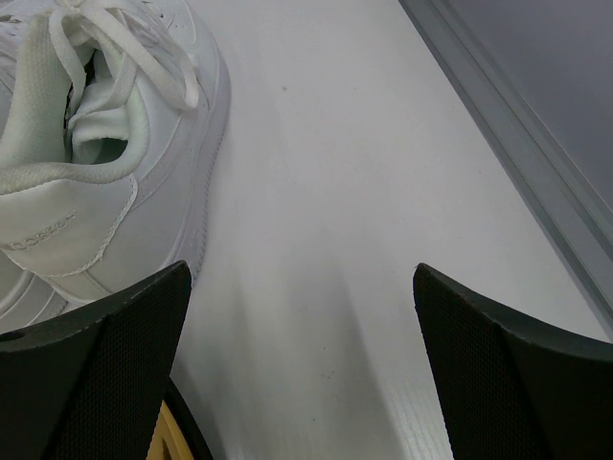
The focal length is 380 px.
<question>Would the sneaker at pixel 111,139 remain out ahead of the end effector after it moves 4 centimetres forward?
A: Yes B: No</question>
<answer>A</answer>
<question>Right or left: which way to slide the gripper toward the sneaker at pixel 111,139?
A: right B: left</question>
<answer>B</answer>
